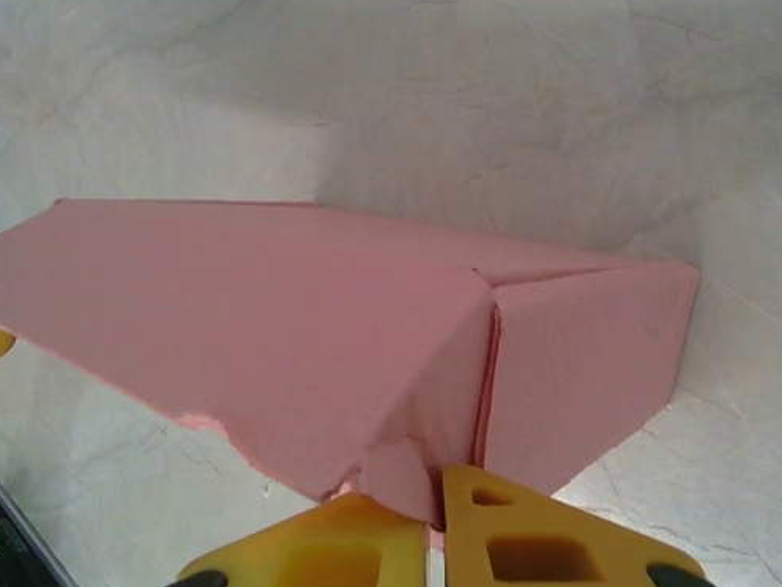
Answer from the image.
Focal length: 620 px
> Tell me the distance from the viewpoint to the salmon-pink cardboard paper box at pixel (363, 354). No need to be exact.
0.09 metres from the camera.
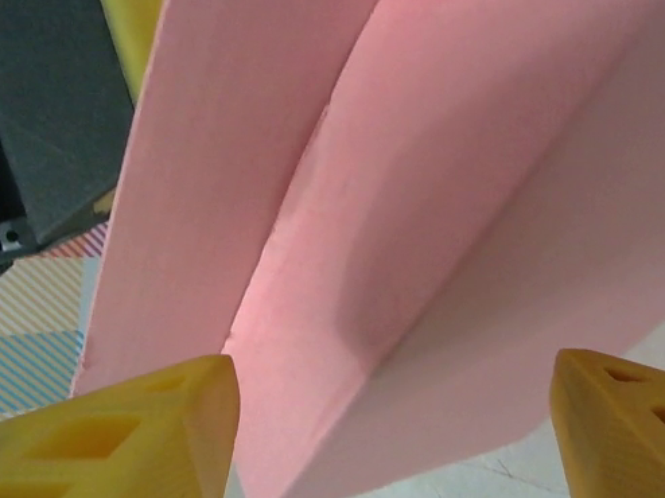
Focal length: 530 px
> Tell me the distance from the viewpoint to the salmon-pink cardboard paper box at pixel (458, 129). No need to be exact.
0.08 metres from the camera.
